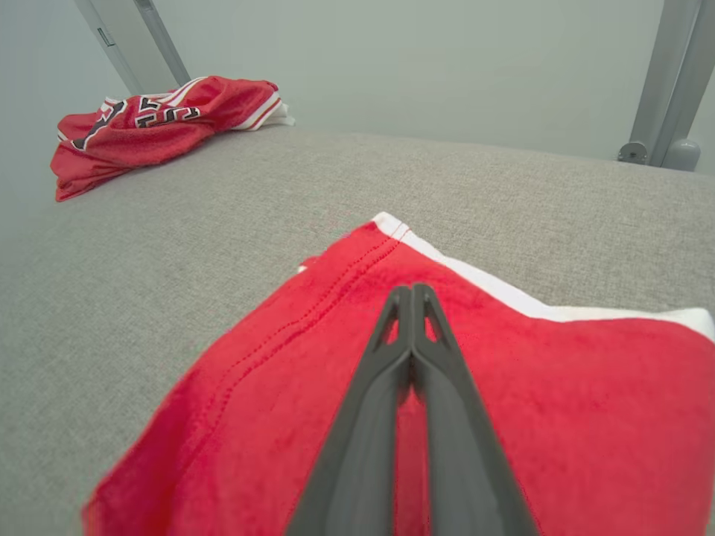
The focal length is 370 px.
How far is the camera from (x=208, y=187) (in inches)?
13.71

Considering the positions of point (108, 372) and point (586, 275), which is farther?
point (108, 372)

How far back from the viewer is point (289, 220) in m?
0.275

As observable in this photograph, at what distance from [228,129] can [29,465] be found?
37.7 centimetres

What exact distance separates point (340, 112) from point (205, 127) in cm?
37.5

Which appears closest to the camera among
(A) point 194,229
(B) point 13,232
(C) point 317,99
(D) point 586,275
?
(D) point 586,275

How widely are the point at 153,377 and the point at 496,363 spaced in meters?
0.174

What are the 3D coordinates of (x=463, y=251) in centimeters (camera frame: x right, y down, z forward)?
(6.2, -1.0, 21.1)

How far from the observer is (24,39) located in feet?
2.293

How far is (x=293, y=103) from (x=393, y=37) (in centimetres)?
29.2

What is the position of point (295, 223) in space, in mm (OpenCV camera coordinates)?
(-44, -32, 270)

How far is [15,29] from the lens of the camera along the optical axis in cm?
68.7

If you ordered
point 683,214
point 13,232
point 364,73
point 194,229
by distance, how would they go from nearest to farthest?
point 683,214, point 194,229, point 13,232, point 364,73

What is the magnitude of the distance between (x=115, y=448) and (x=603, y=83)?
24.24 inches

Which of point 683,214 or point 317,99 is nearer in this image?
point 683,214

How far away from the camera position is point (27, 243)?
368 mm

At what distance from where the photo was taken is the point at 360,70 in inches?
25.69

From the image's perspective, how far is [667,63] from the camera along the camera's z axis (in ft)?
1.319

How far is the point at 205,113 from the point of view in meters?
0.419

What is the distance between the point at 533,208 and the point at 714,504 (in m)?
0.170

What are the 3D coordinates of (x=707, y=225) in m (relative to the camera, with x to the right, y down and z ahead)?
(0.200, -0.024, 0.187)

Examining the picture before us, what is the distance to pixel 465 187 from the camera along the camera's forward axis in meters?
0.262

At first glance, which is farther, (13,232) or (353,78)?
(353,78)
